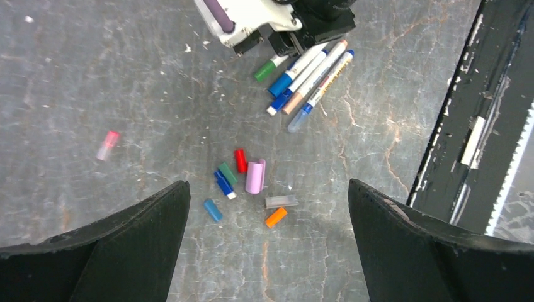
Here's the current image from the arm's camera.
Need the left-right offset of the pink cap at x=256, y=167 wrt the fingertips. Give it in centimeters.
left 1.6
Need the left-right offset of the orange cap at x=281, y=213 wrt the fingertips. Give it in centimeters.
right 1.6
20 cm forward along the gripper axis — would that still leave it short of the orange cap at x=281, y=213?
no
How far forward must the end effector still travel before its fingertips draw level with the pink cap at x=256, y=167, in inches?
4.8
